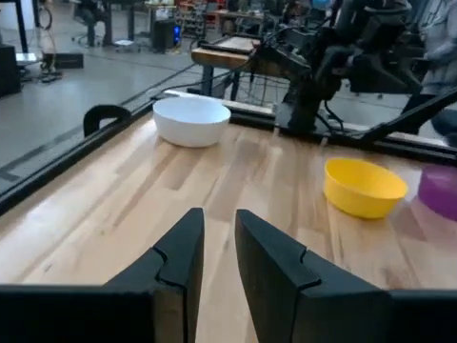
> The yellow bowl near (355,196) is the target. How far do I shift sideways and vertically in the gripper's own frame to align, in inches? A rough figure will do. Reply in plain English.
The sideways and vertical offset from the gripper's axis to the yellow bowl near (355,196) is 9 inches right and 5 inches down.
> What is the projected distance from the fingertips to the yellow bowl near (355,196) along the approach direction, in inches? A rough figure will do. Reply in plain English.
The axial distance from the jaws to the yellow bowl near (355,196) is 12 inches.
